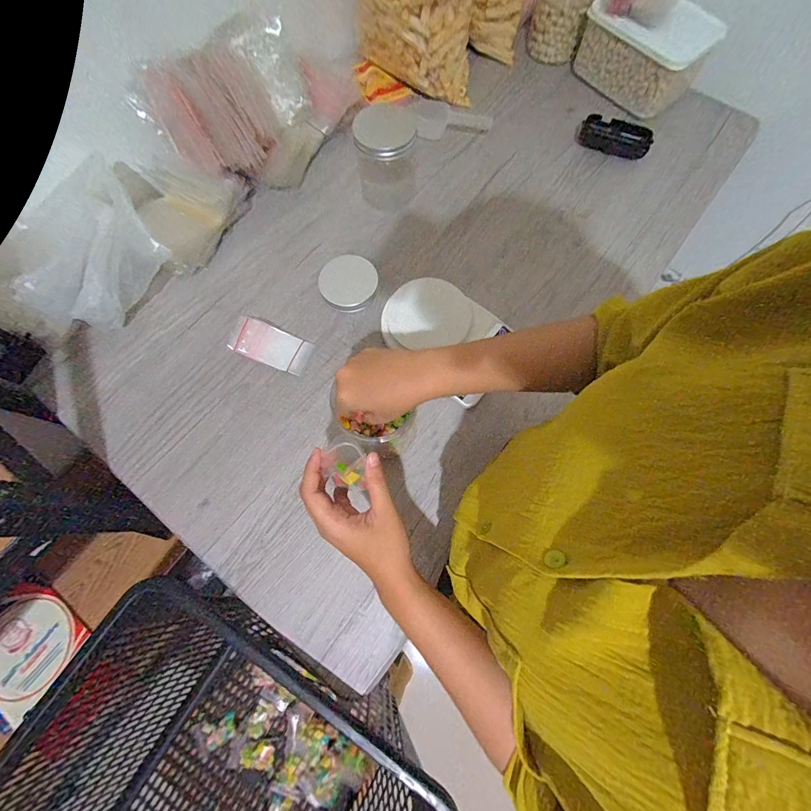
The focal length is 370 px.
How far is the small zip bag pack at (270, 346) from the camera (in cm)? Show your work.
Edges: (235, 330), (306, 364)
Physical size ≈ 11.0 cm
Apparent size = √((306 − 235)² + (364 − 330)²) = 79 px
Depth = focal length × physical size ÷ apparent size = 370 × 11.0 ÷ 79 = 51.5 cm
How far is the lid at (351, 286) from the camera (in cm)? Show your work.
Edges: (317, 282), (378, 282)
Physical size ≈ 9.0 cm
Apparent size = 378 − 317 = 61 px
Depth = focal length × physical size ÷ apparent size = 370 × 9.0 ÷ 61 = 54.6 cm
